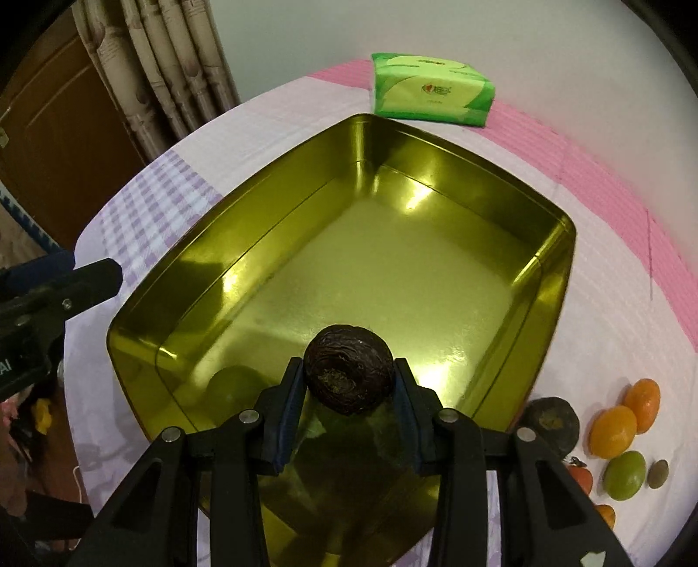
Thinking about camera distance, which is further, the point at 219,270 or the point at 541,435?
the point at 219,270

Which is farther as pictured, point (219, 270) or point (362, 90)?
point (362, 90)

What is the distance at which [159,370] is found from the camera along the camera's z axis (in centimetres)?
14.1

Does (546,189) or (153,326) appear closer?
(153,326)

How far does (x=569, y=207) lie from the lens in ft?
0.60

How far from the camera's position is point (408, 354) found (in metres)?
0.14

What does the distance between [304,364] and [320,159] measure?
141 millimetres

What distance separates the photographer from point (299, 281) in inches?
6.45

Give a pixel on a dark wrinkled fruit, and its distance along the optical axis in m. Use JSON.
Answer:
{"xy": [349, 375], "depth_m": 0.102}

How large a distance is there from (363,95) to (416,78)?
107 mm

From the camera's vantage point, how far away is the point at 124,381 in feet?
0.31

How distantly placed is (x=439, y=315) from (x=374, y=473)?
0.09 meters

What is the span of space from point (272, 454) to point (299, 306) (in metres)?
0.10

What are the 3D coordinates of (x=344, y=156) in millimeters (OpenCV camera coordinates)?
(-2, -110, 191)

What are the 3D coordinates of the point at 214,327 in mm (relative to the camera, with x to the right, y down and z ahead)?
(-83, 19, 154)

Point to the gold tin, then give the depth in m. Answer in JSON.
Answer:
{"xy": [562, 244], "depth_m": 0.121}

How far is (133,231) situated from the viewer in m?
0.21

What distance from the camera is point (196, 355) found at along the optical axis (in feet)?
0.48

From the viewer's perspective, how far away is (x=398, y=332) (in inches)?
5.76
